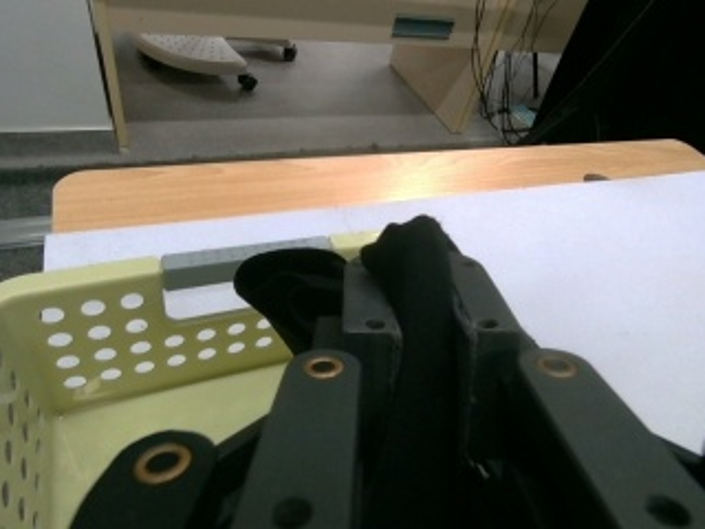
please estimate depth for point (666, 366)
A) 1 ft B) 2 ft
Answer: A
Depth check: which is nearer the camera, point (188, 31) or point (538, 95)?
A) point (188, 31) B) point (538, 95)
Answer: A
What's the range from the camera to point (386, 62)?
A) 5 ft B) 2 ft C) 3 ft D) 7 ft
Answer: D
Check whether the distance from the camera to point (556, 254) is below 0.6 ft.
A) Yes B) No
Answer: B
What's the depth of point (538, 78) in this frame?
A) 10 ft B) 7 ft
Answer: B
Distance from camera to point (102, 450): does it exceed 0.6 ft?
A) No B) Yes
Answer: B
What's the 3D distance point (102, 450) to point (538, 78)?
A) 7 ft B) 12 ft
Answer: A
